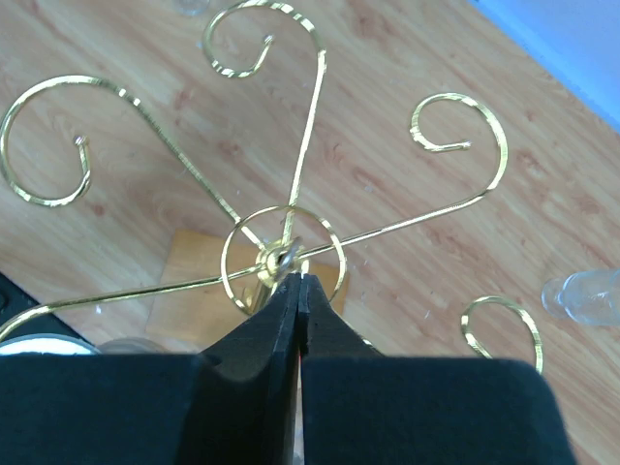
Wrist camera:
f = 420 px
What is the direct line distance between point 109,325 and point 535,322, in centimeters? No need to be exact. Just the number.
54
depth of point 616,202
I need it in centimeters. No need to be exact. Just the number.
62
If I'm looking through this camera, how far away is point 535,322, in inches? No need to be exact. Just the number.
22
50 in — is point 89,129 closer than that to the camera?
yes
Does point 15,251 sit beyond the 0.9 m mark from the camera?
no
